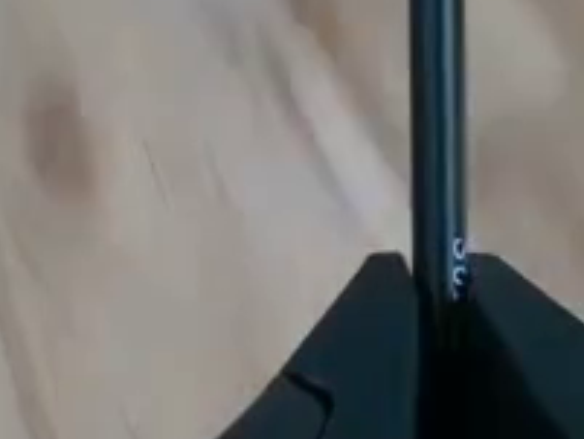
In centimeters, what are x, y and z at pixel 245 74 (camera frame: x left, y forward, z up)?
(1.1, 22.4, 3.5)

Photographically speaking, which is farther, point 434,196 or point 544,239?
point 544,239

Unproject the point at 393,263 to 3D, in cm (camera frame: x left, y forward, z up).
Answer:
(-1.1, 10.3, -0.5)

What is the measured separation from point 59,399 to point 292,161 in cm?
7.2

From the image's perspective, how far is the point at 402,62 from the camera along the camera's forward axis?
0.686 feet

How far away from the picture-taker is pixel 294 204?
20.6cm

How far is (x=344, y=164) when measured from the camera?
0.673 feet

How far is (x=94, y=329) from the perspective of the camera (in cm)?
21.4

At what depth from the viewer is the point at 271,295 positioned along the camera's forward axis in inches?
7.90

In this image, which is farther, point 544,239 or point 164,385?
point 164,385

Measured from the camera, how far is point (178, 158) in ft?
0.729

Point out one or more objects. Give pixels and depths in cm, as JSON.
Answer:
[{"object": "thin black-handled brush", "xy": [431, 42], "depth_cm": 10.0}]

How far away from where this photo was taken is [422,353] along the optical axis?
82 mm

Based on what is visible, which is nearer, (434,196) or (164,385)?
(434,196)

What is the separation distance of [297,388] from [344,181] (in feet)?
0.434

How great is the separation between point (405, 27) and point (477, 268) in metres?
0.123

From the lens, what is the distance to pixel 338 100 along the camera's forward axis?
0.212 meters

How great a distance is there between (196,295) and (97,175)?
43mm
